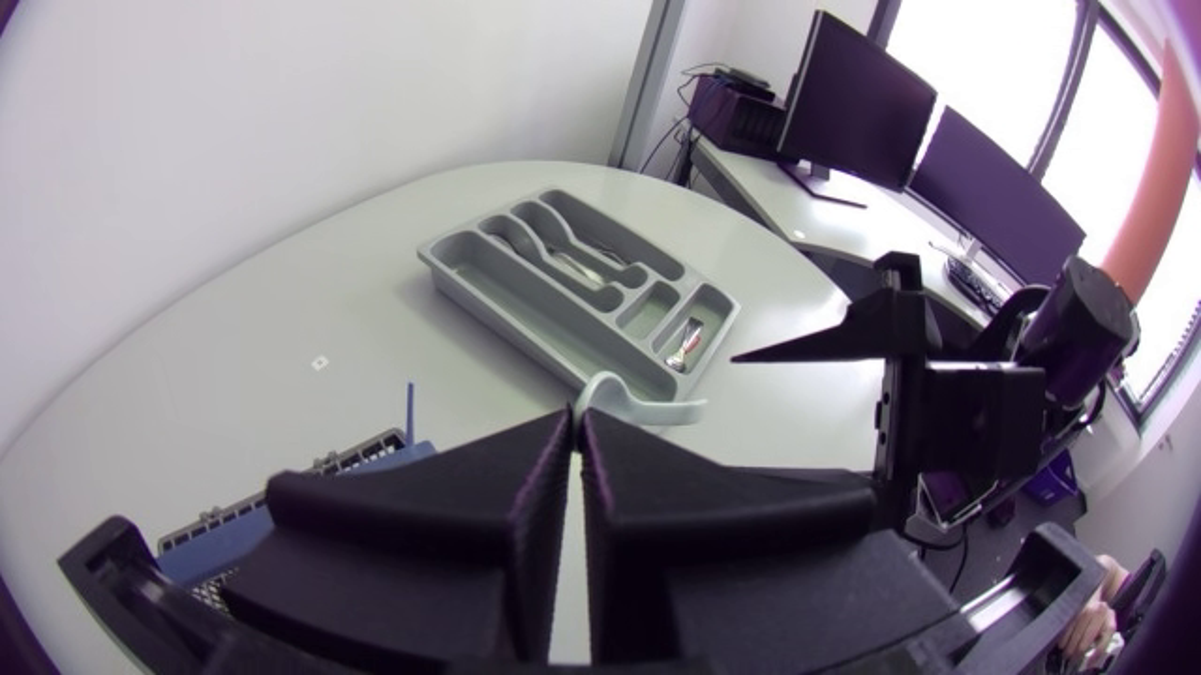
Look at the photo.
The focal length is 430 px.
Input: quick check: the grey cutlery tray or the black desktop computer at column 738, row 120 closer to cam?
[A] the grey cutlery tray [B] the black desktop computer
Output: A
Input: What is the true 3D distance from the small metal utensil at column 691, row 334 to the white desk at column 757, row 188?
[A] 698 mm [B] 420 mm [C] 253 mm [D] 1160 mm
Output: A
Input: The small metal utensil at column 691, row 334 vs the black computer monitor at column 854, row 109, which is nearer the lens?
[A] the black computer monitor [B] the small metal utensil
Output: B
